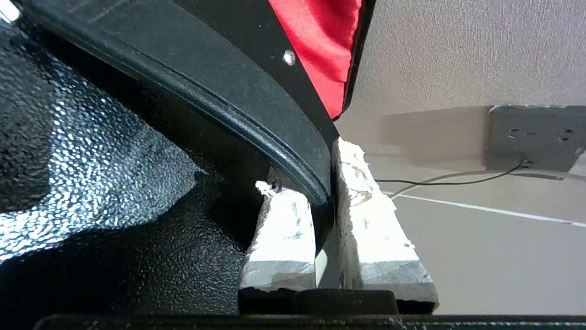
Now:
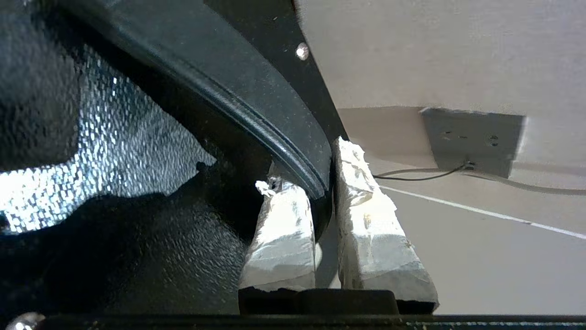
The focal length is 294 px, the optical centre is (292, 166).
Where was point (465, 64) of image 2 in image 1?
[559, 54]
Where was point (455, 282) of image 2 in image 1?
[501, 289]
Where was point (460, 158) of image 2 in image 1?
[517, 157]
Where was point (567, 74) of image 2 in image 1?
out of view
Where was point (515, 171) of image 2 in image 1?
[576, 167]
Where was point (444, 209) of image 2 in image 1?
[479, 215]
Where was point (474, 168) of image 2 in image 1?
[531, 167]
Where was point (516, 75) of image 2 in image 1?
out of view
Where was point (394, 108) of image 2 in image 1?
[458, 109]
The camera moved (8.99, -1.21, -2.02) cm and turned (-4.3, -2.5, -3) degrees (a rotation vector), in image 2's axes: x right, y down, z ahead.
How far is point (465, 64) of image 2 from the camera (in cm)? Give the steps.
Match in image 1: (559, 54)
Lens distortion: too large to triangulate
Estimated depth ≈ 23.6 cm
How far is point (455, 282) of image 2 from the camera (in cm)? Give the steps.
Match in image 1: (501, 289)
Lens distortion: too large to triangulate
Estimated depth ≈ 56.5 cm
